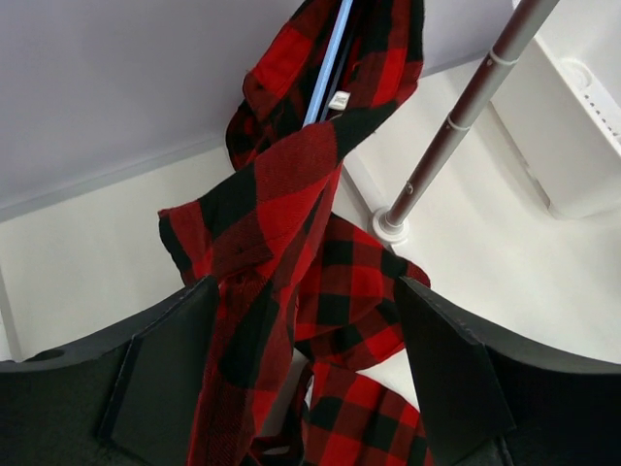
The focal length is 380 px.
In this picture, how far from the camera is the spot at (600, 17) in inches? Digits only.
25.5
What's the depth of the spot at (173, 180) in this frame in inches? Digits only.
22.7
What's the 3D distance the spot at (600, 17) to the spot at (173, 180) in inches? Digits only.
30.3
